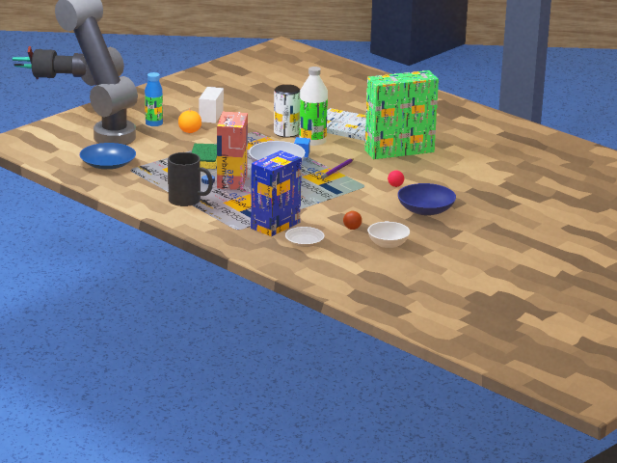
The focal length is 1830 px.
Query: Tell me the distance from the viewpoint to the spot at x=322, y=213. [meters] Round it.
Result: 4.2
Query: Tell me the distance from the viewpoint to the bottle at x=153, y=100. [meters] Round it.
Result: 4.6
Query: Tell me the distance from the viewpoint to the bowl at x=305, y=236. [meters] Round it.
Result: 4.1
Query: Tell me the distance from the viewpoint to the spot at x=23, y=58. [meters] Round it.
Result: 4.7
